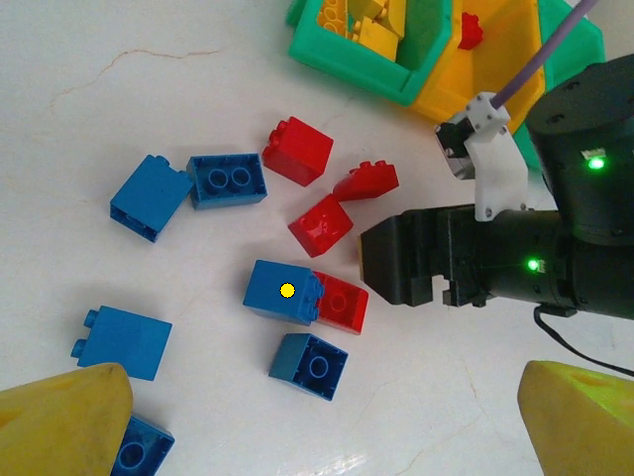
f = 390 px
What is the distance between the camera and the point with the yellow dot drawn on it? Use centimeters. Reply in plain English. Roughly 24.6 cm.
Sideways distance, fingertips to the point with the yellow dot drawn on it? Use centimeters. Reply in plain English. 2.1 cm to the left.
